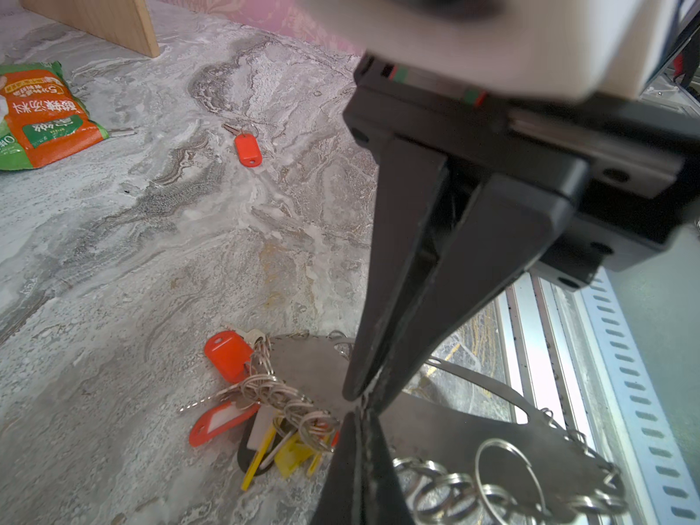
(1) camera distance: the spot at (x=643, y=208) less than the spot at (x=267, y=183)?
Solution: yes
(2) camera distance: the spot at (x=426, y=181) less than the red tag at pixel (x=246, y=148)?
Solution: yes
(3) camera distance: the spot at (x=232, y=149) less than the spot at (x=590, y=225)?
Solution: no
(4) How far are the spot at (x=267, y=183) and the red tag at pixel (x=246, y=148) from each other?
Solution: 5.1cm
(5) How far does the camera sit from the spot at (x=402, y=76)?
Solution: 8.9cm
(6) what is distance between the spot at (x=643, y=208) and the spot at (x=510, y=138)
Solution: 4.1cm
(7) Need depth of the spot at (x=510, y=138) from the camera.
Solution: 7.3cm
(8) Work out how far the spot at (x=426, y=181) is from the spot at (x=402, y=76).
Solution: 3.4cm
